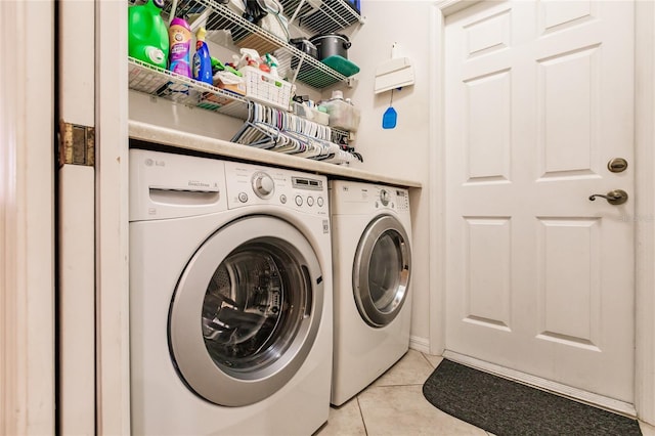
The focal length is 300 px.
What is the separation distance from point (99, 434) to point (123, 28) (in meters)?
0.70

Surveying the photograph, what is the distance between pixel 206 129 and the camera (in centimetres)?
159

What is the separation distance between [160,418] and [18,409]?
23 cm

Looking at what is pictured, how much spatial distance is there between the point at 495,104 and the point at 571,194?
55 centimetres

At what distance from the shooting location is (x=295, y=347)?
889 mm

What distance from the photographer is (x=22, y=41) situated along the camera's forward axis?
44 centimetres

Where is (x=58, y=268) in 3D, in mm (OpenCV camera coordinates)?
(-425, 80, 470)

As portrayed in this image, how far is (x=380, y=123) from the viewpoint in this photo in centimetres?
186

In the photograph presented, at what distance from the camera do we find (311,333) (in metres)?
0.92

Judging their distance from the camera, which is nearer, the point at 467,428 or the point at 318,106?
the point at 467,428

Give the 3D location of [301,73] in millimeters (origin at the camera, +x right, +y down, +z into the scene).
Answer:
(-168, -934, 1913)

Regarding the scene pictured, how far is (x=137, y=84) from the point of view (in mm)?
1269

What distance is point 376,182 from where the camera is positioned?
141 centimetres

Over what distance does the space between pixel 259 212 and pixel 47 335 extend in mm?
457

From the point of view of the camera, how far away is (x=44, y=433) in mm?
455

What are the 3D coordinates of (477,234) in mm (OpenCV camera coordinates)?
(770, 87, 1523)

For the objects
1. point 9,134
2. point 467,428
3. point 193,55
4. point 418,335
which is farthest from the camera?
point 418,335

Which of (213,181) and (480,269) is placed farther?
(480,269)

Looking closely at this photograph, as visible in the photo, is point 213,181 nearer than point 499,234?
Yes

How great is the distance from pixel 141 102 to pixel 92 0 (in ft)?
3.27

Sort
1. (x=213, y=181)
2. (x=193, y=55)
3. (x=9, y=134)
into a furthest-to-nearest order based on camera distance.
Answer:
(x=193, y=55) → (x=213, y=181) → (x=9, y=134)

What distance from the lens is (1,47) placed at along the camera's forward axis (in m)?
0.51

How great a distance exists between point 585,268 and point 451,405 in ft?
2.61
